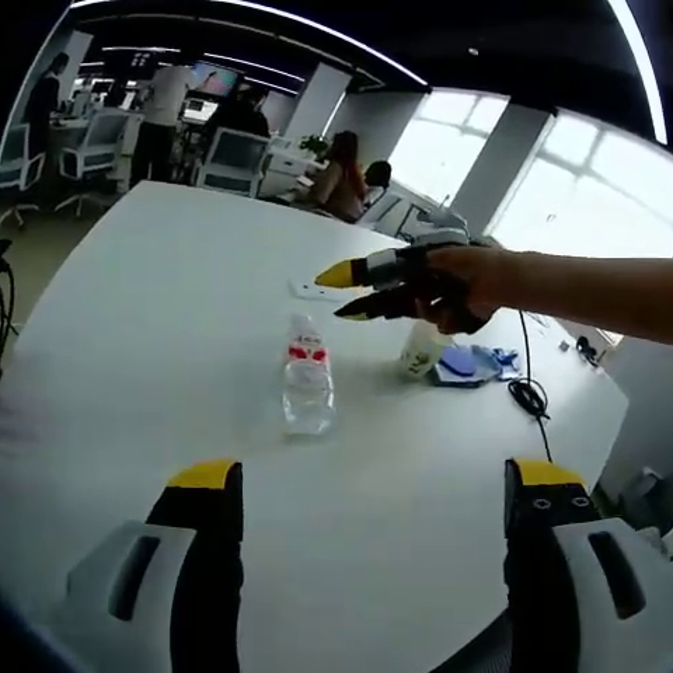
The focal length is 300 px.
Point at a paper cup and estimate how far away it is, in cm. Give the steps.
Pixel: (424, 349)
Endpoints: (407, 342), (435, 362)
Apparent size = sqrt((435 - 407)**2 + (362 - 342)**2) = 34 px
Actual size ~ 5.7 cm
Depth = focal length * actual size / apparent size = 300 * 5.7 / 34 = 50.3 cm
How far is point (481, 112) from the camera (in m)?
2.884
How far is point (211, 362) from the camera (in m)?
0.317
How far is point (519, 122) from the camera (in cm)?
240.4
